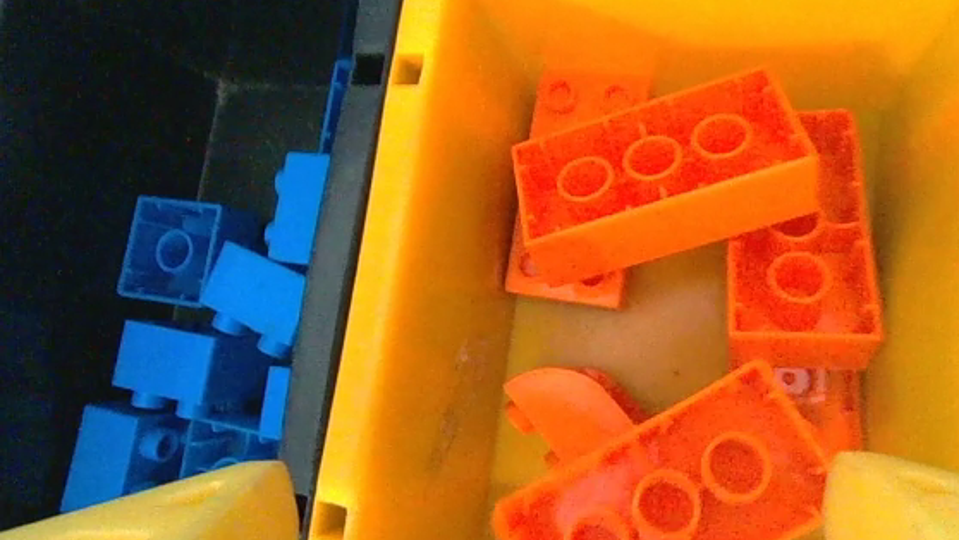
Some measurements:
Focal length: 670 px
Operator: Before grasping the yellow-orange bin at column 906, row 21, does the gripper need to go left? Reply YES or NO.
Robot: NO
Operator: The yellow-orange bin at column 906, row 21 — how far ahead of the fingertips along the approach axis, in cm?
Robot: 6.9 cm
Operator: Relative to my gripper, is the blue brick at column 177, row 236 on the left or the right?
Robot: left
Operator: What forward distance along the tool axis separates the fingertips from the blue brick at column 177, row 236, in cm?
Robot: 12.0 cm
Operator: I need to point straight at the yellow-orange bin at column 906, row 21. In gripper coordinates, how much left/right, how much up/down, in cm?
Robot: 7.0 cm to the right / 5.4 cm up
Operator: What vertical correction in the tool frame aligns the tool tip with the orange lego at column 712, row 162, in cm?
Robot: 2.5 cm up
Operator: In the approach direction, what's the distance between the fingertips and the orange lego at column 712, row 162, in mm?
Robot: 66 mm
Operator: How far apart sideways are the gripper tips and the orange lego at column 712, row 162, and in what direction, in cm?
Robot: 3.3 cm to the right
